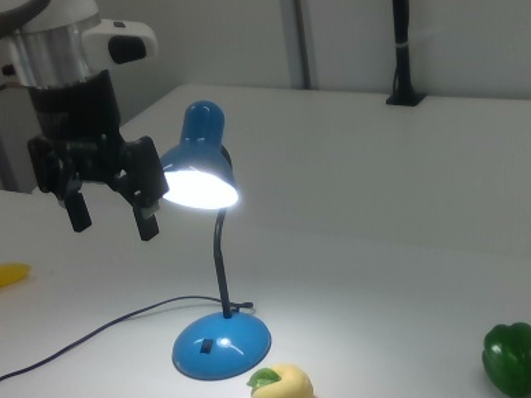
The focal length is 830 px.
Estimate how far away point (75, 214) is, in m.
0.863
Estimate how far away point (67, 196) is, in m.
0.850
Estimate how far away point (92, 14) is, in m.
0.742
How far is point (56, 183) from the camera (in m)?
0.858
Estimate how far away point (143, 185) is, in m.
0.783
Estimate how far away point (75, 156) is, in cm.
80.7
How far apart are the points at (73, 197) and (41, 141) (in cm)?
6.5
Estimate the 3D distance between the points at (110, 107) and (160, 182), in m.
0.084
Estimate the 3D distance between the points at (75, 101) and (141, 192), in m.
0.101
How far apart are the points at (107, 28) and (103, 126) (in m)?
0.089
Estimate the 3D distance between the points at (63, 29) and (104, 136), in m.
0.105
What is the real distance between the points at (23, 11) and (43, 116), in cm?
12.0
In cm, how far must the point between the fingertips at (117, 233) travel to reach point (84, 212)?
4.7
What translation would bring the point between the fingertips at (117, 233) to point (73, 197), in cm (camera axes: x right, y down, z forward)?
-4.6, -3.7, 0.2
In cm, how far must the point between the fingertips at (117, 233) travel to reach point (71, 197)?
5.9
